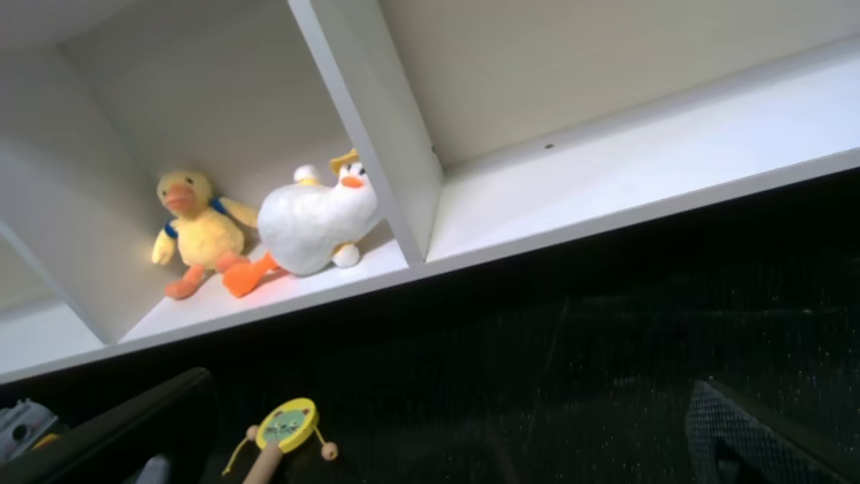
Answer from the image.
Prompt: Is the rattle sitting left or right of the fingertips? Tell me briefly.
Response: The rattle lies to the gripper's left.

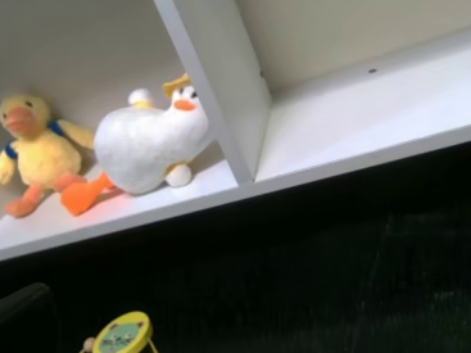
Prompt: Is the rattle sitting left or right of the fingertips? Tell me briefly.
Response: The rattle lies to the gripper's left.

